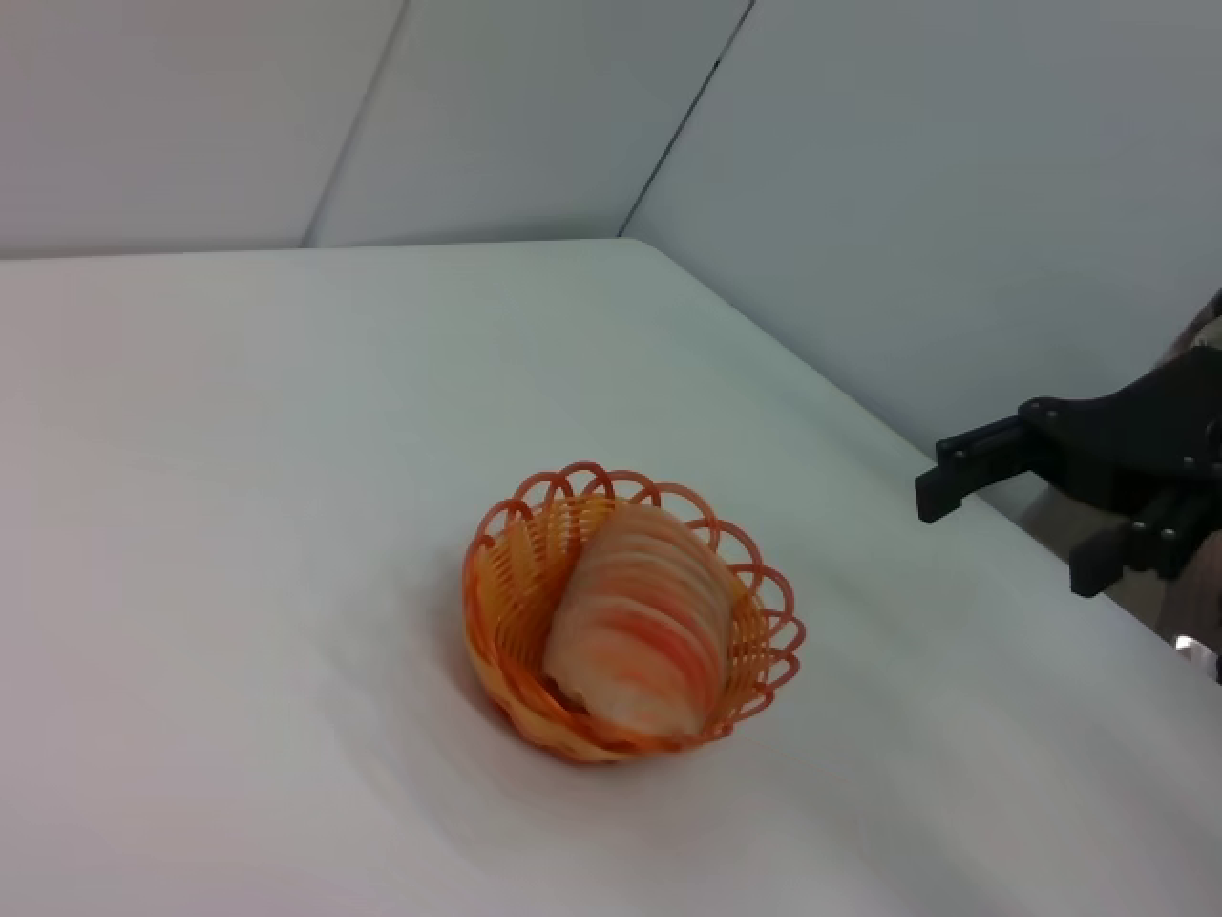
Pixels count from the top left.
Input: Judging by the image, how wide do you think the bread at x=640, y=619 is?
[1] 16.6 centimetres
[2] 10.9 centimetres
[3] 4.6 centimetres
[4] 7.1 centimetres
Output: [4]
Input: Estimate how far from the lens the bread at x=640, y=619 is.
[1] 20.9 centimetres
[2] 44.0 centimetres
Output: [2]
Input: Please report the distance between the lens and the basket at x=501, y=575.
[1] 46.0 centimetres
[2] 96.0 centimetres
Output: [1]
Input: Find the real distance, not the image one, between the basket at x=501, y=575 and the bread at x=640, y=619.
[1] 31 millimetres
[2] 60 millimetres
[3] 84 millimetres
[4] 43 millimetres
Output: [2]
